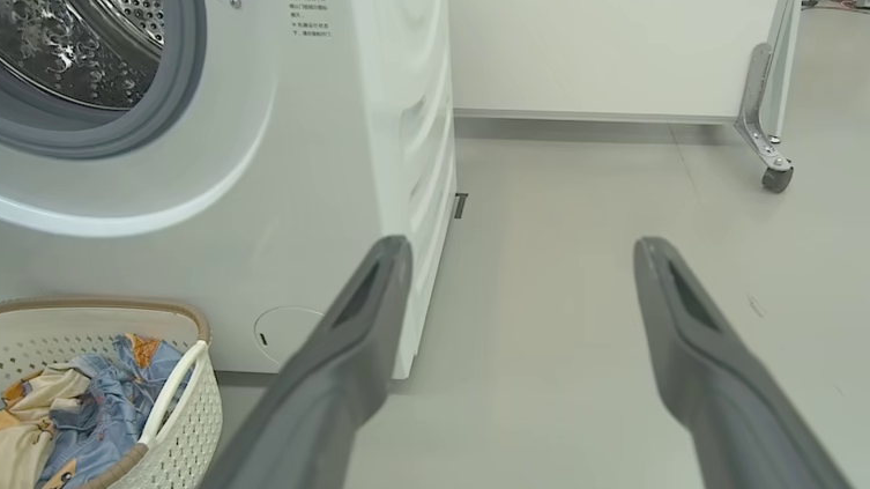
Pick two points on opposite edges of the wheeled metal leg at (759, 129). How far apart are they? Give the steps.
True size: about 24.9 cm
Edges: (748, 66), (771, 191)
Size in pixels = sqrt((771 - 748)^2 + (191 - 66)^2) = 127 px
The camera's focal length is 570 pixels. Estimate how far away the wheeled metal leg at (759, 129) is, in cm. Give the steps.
Depth = focal length * true size / size in pixels = 570 * 24.9 / 127 = 111.8 cm
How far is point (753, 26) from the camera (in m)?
1.037
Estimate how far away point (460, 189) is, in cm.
106.3
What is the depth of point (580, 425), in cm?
64.4
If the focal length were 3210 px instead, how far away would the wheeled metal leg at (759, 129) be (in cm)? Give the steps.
Depth = focal length * true size / size in pixels = 3210 * 24.9 / 127 = 629.4 cm
